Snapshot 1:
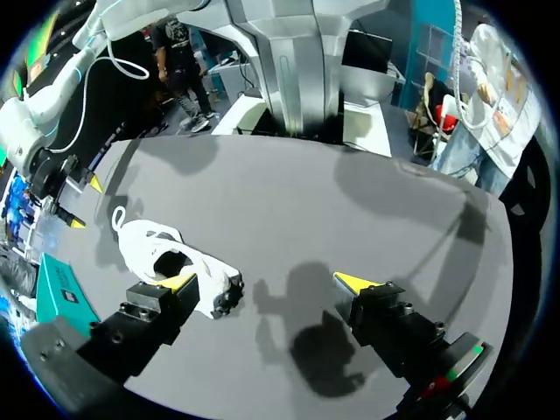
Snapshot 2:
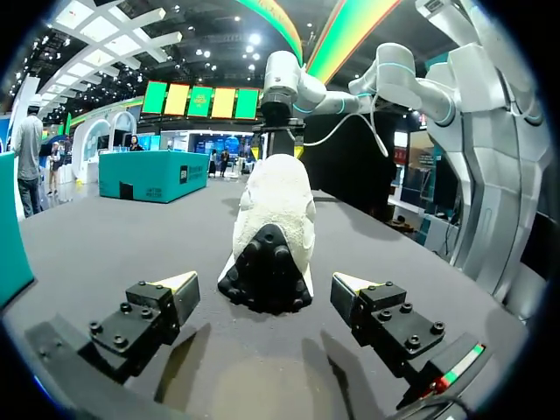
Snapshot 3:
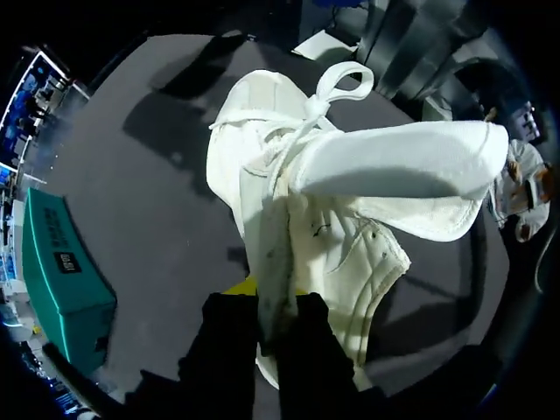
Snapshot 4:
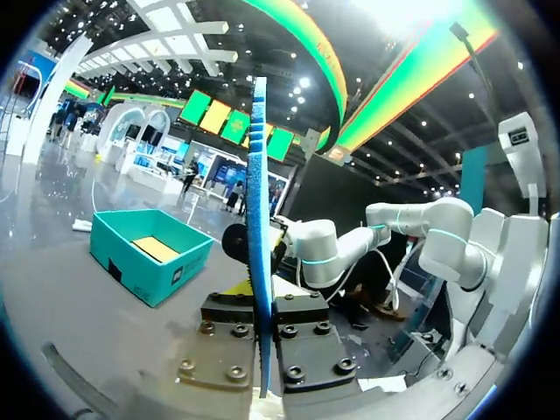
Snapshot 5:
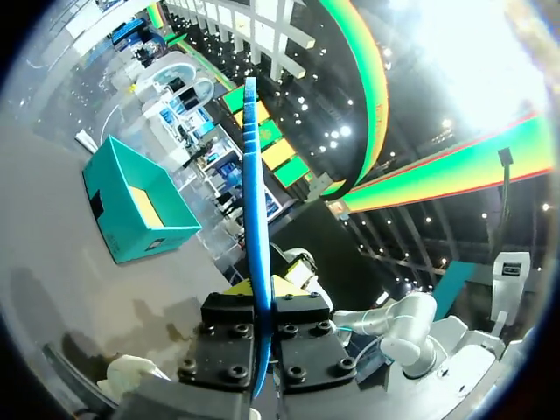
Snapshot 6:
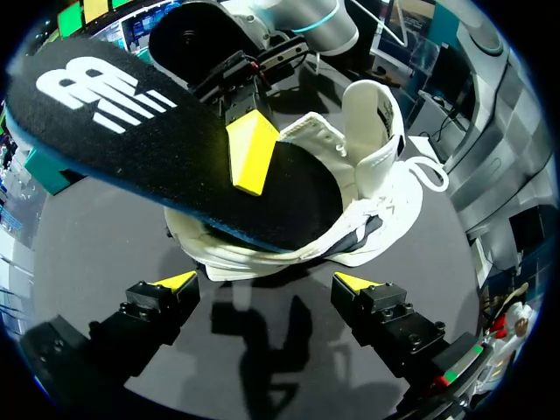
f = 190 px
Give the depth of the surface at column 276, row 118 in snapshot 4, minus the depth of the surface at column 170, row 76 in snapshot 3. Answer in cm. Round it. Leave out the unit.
661
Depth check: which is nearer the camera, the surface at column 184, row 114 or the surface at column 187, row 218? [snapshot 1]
surface at column 187, row 218
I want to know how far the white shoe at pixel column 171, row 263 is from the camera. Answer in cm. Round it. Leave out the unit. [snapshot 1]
30
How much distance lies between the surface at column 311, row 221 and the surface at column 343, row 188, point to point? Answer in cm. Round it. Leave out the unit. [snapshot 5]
434
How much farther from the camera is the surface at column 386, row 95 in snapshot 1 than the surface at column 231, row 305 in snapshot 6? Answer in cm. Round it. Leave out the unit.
57
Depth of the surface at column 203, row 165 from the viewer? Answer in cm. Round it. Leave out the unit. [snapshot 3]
26
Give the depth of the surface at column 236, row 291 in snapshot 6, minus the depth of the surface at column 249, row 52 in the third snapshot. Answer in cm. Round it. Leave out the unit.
-12
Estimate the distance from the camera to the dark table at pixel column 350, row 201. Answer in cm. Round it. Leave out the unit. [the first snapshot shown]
31
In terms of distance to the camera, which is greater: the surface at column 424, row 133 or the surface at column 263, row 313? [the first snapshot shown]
surface at column 424, row 133
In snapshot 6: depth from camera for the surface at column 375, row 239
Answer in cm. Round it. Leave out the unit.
17
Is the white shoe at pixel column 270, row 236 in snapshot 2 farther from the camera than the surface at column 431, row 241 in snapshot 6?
no
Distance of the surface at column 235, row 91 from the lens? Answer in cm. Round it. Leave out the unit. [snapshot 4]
611
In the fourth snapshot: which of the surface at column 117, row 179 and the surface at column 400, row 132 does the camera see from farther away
surface at column 400, row 132
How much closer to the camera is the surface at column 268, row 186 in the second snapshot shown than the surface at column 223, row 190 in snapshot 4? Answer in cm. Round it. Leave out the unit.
669
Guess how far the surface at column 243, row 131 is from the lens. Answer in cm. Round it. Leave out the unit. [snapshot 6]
8
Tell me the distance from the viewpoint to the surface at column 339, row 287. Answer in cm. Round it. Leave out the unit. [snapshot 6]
10
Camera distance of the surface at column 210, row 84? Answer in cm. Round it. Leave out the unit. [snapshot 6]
11
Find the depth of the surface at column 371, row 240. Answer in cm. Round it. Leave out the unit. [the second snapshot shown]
34
